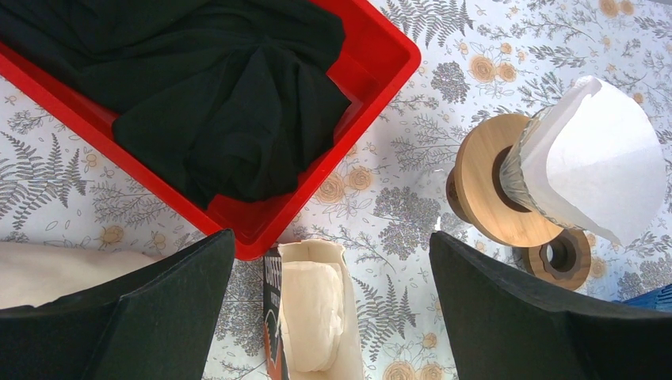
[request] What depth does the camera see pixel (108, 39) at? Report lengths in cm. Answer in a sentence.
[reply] Measured from the camera, pixel (108, 39) is 32.0cm away.
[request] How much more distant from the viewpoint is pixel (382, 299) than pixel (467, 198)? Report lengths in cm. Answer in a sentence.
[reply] Subtracting the depth of pixel (467, 198) from that of pixel (382, 299) gives 11.8cm.
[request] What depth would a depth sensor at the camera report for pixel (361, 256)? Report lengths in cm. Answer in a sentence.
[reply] Pixel (361, 256) sits 40.3cm from the camera.
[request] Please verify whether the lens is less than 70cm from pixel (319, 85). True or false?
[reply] True.
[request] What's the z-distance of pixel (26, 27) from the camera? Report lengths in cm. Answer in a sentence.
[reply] Pixel (26, 27) sits 31.1cm from the camera.
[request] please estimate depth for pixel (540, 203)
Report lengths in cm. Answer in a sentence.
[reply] Pixel (540, 203) lies at roughly 23.2cm from the camera.
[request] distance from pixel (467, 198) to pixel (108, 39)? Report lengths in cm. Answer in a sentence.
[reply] The estimated distance from pixel (108, 39) to pixel (467, 198) is 36.1cm.
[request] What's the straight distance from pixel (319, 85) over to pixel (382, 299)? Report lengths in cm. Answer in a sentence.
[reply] In the real scene, pixel (319, 85) and pixel (382, 299) are separated by 25.2cm, point to point.
